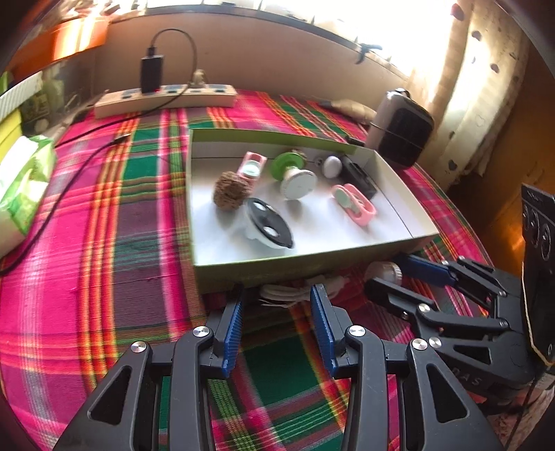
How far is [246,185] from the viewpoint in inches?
6.11

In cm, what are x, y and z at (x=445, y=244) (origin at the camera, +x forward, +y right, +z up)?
(24.4, 24.8, -1.2)

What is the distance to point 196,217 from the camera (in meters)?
0.15

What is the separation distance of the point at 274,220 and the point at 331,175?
0.371ft

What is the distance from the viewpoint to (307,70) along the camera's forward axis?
43.0 cm

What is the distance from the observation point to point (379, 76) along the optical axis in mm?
459

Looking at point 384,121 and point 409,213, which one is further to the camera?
point 384,121

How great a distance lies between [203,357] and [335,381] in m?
0.09

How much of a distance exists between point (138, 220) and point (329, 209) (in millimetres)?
169

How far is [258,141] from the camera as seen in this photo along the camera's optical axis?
0.664 ft

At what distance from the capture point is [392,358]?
0.208 feet

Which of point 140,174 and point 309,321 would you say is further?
point 140,174

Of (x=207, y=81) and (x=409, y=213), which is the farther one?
(x=207, y=81)

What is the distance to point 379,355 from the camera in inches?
2.42

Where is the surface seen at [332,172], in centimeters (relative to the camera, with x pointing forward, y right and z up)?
(22.5, 6.1, 7.1)

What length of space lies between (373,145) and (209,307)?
0.34 metres

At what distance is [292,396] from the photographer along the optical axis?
9.8 cm

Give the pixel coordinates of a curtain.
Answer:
[486, 87]
